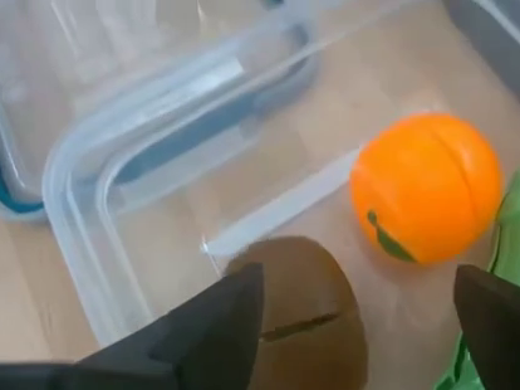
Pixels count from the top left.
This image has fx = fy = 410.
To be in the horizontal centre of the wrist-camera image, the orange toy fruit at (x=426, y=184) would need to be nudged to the left.
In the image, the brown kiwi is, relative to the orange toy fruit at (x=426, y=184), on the left.
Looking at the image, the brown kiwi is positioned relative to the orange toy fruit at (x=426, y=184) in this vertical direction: down.
